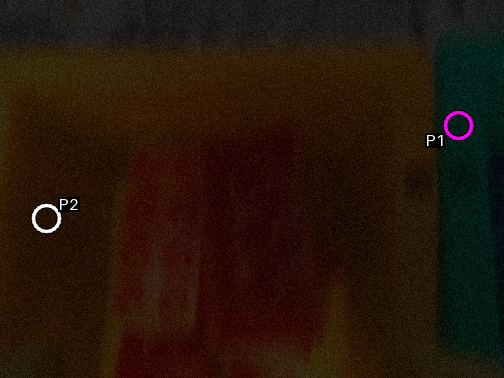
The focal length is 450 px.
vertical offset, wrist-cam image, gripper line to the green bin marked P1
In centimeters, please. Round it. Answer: up: 4
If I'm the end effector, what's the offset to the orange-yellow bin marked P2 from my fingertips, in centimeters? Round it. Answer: left: 6; up: 0; forward: 6
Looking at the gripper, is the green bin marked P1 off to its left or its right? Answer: right
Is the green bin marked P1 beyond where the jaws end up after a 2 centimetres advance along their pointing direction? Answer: yes
